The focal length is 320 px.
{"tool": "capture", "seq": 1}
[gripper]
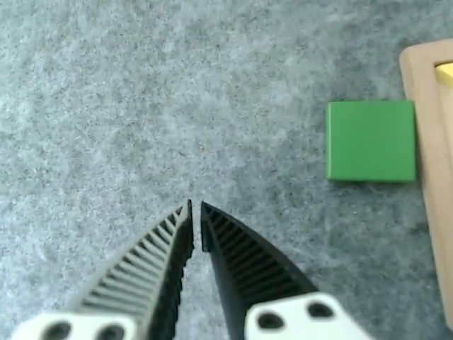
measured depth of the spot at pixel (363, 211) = 13.6 cm
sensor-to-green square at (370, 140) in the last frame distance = 13.2 cm
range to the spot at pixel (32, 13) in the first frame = 18.0 cm
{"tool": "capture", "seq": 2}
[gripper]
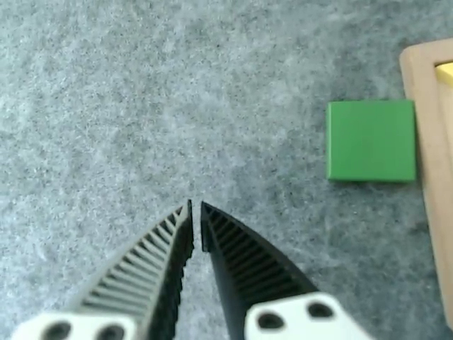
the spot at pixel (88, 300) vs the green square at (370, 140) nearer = The spot at pixel (88, 300)
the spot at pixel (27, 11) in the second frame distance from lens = 18.1 cm
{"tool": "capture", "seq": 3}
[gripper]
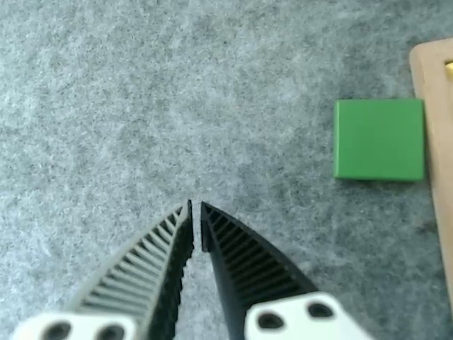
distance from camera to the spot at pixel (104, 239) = 16.0 cm
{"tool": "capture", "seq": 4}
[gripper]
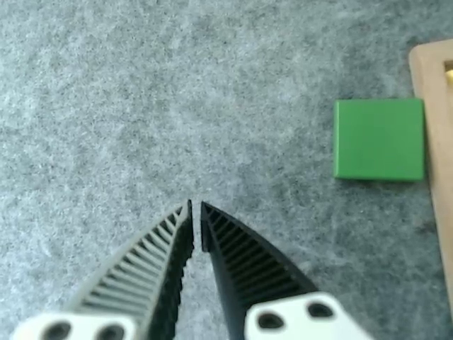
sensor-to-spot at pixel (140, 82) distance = 16.3 cm
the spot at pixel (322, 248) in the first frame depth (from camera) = 13.8 cm
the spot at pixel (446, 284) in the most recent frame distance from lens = 12.7 cm
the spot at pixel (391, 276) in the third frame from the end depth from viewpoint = 13.1 cm
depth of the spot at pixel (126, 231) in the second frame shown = 15.7 cm
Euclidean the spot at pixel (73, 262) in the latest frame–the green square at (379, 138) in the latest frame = 15.5 cm
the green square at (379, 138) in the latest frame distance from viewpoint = 13.0 cm
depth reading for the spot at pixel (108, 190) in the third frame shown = 16.1 cm
